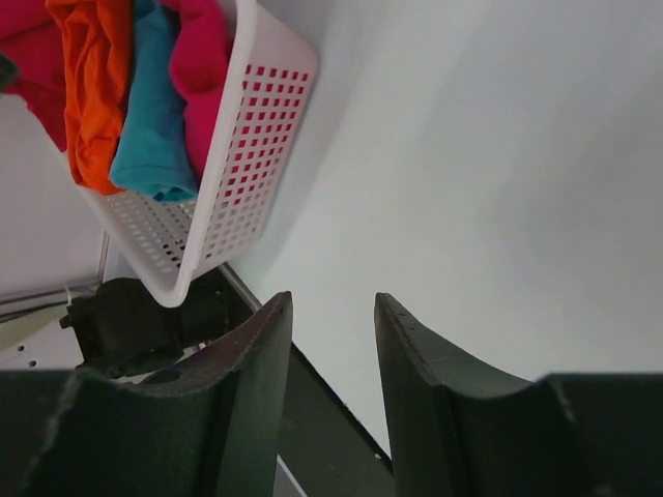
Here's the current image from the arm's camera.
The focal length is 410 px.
measured fingertip distance to the white slatted plastic basket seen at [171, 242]: 328 millimetres.
jaw tips to the orange shirt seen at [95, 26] forward along the gripper's pointing direction: 259 millimetres.
lateral correction for the orange shirt: Left.
